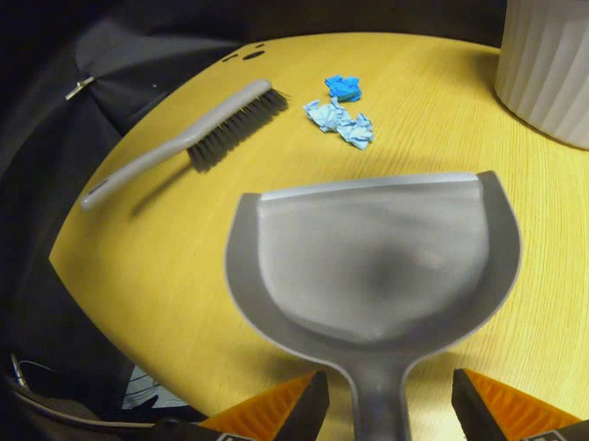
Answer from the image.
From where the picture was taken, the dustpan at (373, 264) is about 18.6 centimeters away.
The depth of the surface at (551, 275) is 13.5 centimeters.
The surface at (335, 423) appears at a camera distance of 14.0 centimeters.
